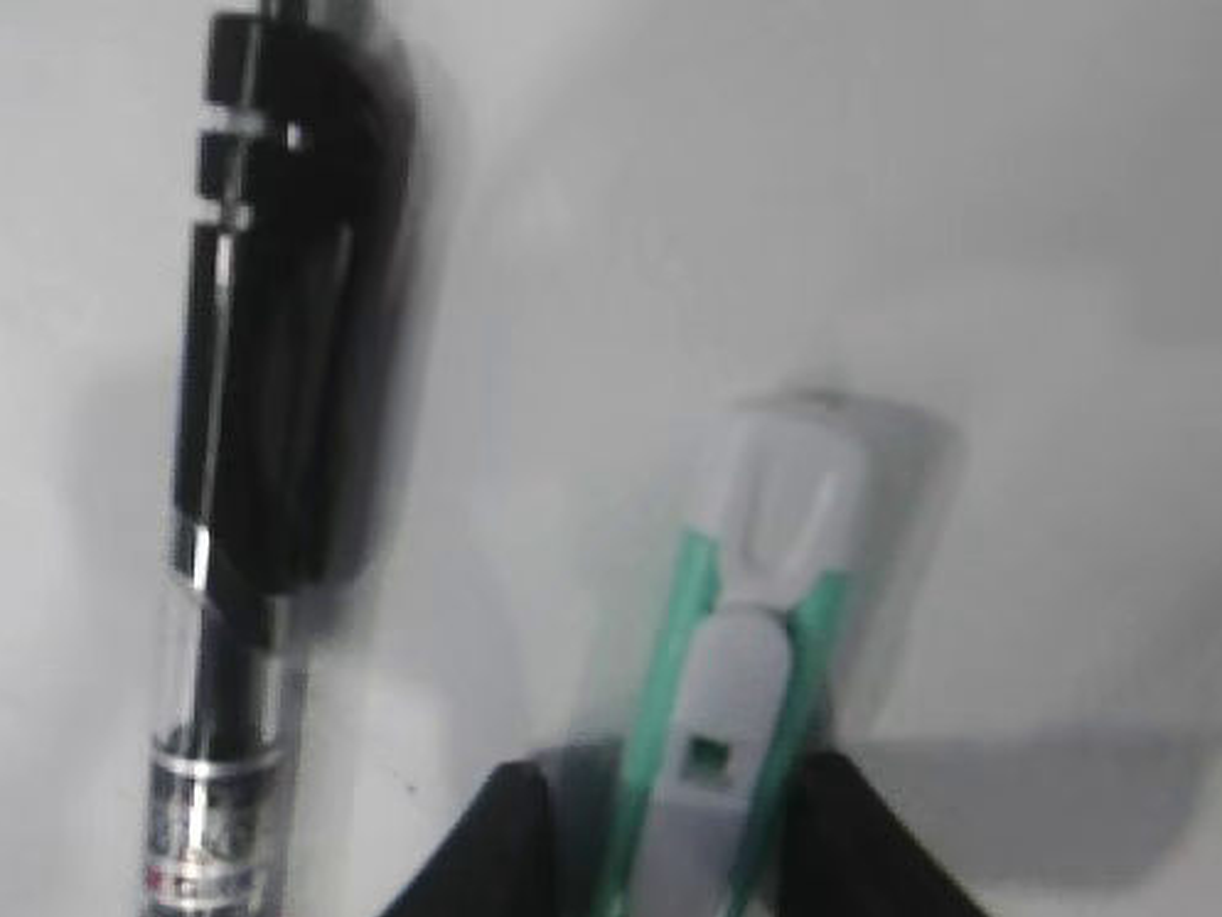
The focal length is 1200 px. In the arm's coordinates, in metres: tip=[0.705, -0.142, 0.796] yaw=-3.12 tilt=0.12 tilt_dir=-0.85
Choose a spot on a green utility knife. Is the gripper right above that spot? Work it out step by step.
Green utility knife: at (706, 839)
Spot straight below the gripper: (662, 797)
Error right in the picture ≈ 0.004 m
Error up in the picture ≈ 0.005 m (measured in the arm's xy plane; from this camera angle, the point appears below the landing spot)
Picture right, in the arm's axes = (cos(yaw), sin(yaw)) = (cos(-3.12), sin(-3.12)) = (-1.000, -0.022)
Picture up, in the arm's axes = (-sin(yaw), cos(yaw)) = (0.022, -1.000)
Move = error right × picture right + error up × picture up = 0.004 × (-1.000, -0.022) + 0.005 × (0.022, -1.000) = (-0.004, -0.005) m
Goal = tip + move = (0.705, -0.142) + (-0.004, -0.005) = (0.701, -0.147) m
Length of the move = √((-0.004)² + (-0.005)²) = 0.006 m
Lined up (within 0.02 m)? 0.006 < 0.02, so yes
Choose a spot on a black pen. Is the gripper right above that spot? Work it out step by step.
Black pen: at (252, 564)
Spot straight below the gripper: (662, 797)
Error right in the picture ≈ -0.036 m
Error up in the picture ≈ 0.028 m
Picture right, in the arm's axes = (cos(yaw), sin(yaw)) = (cos(-3.12), sin(-3.12)) = (-1.000, -0.022)
Picture up, in the arm's axes = (-sin(yaw), cos(yaw)) = (0.022, -1.000)
Move = error right × picture right + error up × picture up = -0.036 × (-1.000, -0.022) + 0.028 × (0.022, -1.000) = (0.037, -0.027) m
Goal = tip + move = (0.705, -0.142) + (0.037, -0.027) = (0.742, -0.169) m
Length of the move = √(0.037² + (-0.027)²) = 0.046 m
Lined up (within 0.02 m)? 0.046 ≥ 0.02, so no
